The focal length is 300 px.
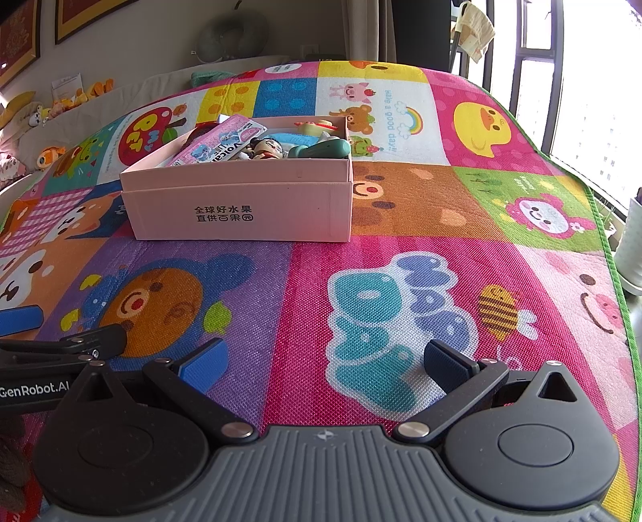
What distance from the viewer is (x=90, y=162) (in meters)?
0.41

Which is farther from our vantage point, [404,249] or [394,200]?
[394,200]

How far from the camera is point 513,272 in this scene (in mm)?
210

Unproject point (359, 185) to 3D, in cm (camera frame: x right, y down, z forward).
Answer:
(3.6, -9.7, 32.7)

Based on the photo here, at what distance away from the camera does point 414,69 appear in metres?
0.46

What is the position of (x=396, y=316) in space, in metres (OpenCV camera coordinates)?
(0.042, 0.027, 0.176)

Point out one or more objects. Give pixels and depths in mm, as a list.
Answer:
- pink box (241, 201): 215 mm
- green toy (321, 149): 209 mm
- pink packet (221, 141): 258 mm
- play mat (401, 209): 284 mm

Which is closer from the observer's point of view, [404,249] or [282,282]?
[282,282]

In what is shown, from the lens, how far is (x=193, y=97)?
0.44 metres

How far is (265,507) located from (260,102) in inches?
20.15

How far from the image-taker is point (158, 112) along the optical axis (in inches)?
17.04

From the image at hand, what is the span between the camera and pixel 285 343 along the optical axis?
16.1 centimetres

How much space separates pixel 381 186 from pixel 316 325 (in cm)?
21.0

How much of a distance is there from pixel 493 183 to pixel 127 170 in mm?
430

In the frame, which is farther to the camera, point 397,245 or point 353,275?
point 397,245

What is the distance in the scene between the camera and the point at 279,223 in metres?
0.23

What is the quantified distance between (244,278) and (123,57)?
1.65 metres

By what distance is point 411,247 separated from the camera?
0.23m
